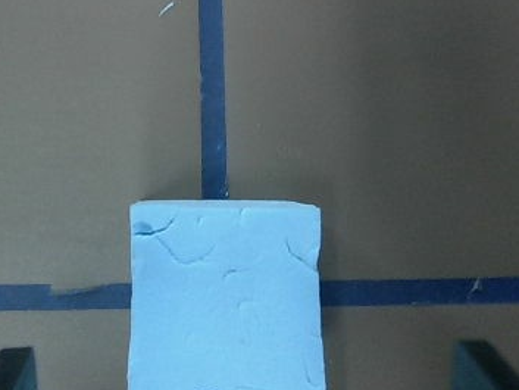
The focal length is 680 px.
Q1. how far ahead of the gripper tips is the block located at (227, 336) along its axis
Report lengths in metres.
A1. Approximately 0.045 m.

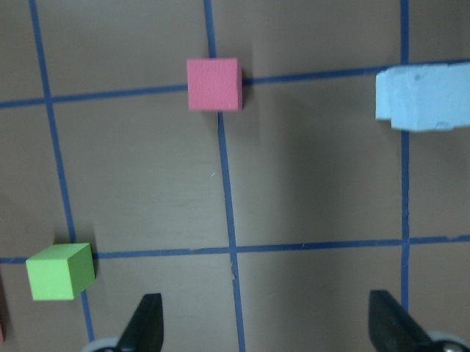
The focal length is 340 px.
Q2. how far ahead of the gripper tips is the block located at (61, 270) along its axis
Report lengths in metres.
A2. Approximately 0.288 m.

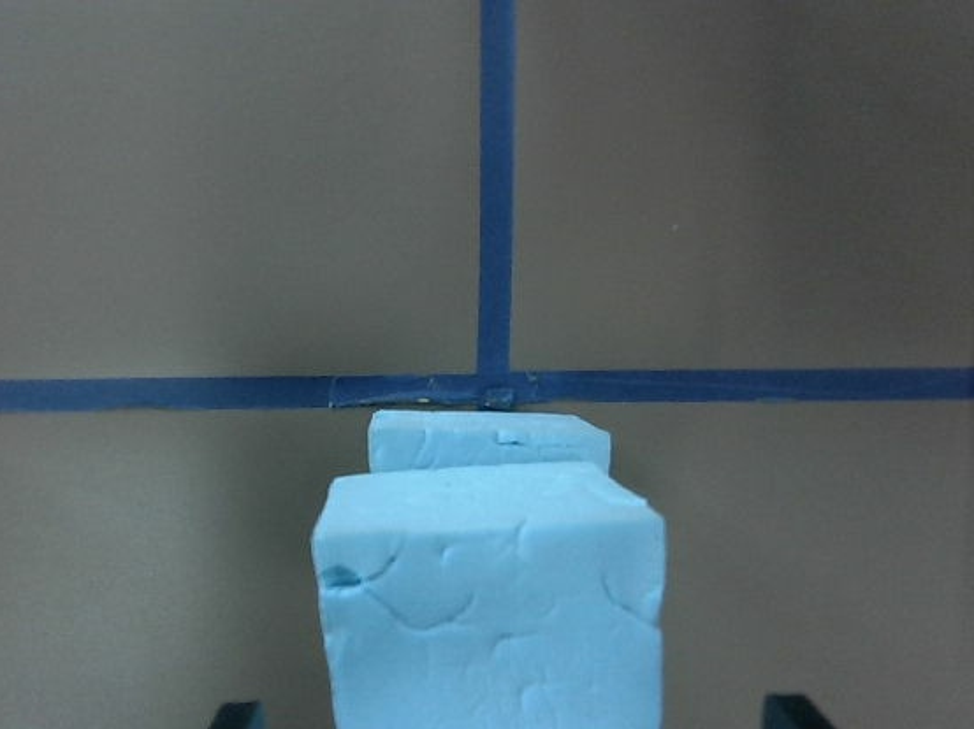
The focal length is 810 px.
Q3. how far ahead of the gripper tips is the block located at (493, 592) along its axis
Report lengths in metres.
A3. Approximately 0.009 m.

